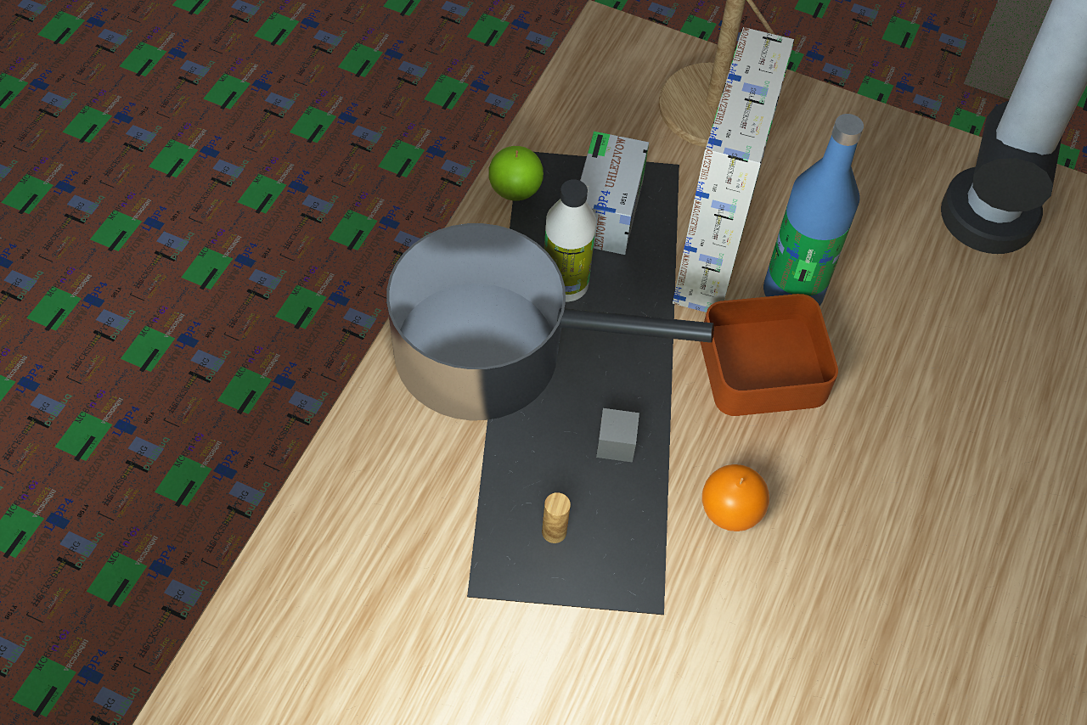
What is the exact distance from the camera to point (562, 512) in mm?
1479

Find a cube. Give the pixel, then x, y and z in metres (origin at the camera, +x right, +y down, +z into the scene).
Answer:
[617,435], at (0.083, 0.081, 1.563)

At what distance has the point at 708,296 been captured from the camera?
1.680 metres

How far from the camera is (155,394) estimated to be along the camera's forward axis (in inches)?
93.08

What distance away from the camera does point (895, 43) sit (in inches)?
113.70

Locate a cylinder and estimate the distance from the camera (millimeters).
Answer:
(555, 517), 1480 millimeters

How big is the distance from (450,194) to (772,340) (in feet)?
3.528

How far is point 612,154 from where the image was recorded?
173.5cm

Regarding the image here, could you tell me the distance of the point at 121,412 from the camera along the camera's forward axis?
2.343 metres

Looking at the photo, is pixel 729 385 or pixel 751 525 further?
pixel 729 385

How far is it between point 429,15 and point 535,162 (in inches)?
48.54

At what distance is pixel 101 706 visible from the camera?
207.5 cm

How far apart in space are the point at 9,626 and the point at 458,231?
1.037 metres

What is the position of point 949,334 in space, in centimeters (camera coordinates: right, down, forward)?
(49.5, -3.4, 170.9)

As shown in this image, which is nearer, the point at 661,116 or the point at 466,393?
the point at 466,393

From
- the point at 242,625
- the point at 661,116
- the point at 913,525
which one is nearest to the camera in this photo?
the point at 242,625

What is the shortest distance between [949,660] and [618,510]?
0.384 m

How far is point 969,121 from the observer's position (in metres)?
2.780

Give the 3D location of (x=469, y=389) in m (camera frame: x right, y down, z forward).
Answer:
(-0.082, 0.030, 1.551)
